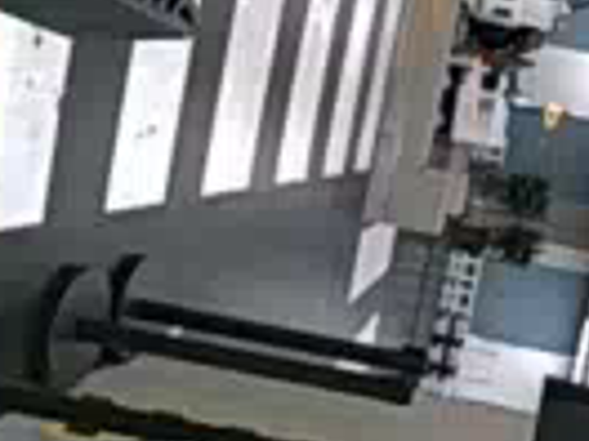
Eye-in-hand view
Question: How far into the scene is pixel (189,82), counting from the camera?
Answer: 297.8 cm.

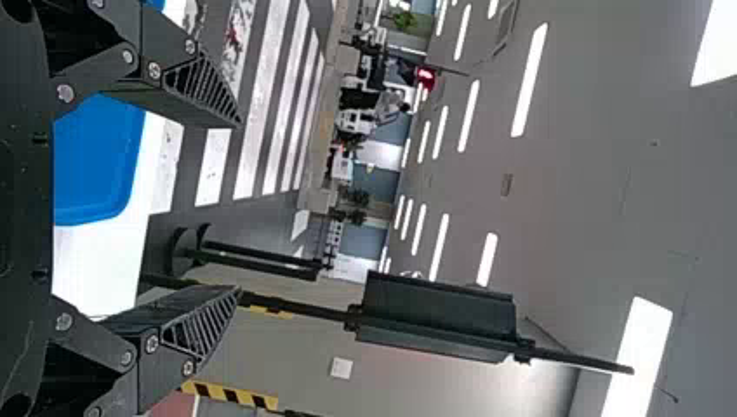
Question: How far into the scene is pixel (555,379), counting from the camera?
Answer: 239.1 cm.

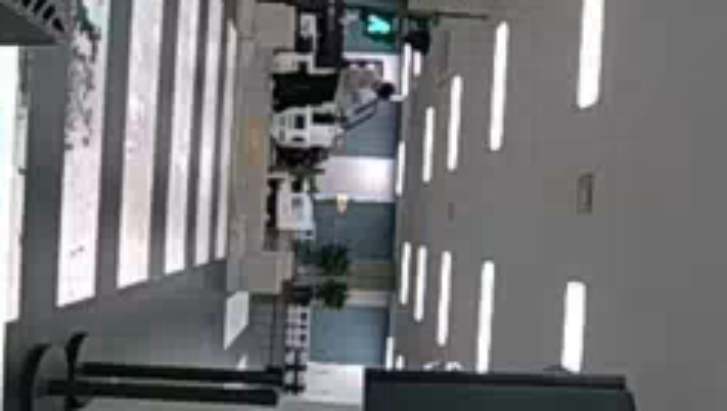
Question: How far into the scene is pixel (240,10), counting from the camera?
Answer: 621.7 cm.

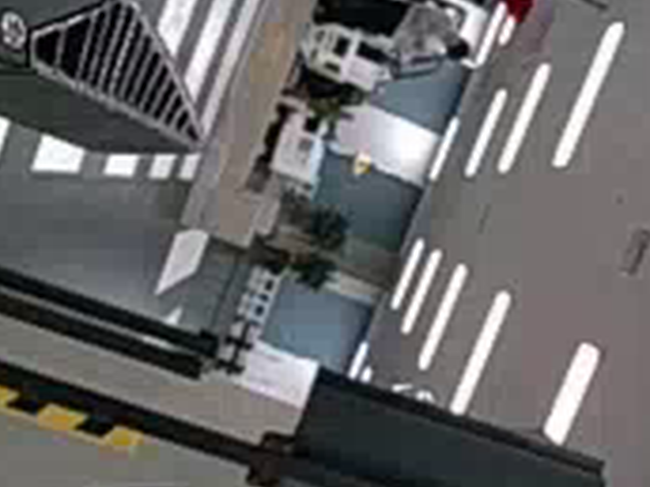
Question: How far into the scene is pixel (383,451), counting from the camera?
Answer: 169.2 cm.

